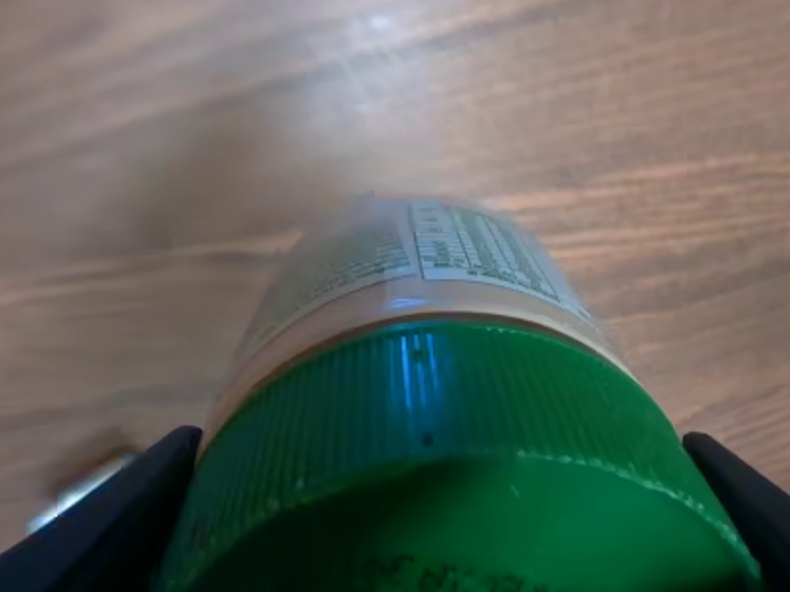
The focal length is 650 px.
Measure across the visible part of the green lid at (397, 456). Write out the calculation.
Actual span ≈ 5.5 cm
Opposite edges: (203, 455), (688, 458)
Span in pixels = √((688 - 203)² + (458 - 455)²) = 485 px
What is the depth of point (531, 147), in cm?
36.9
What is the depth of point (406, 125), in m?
0.351
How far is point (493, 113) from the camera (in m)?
0.361
